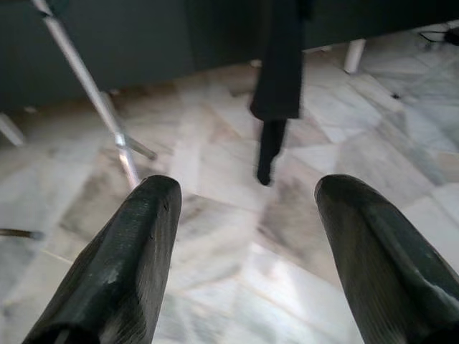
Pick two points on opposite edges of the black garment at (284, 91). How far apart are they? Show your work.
True span ≈ 9.0 cm
Opposite edges: (256, 89), (300, 93)
Span in pixels = √((300 − 256)² + (93 − 89)²) = 44 px
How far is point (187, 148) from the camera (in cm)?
112.4
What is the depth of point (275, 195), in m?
0.955
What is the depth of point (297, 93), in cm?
58.5
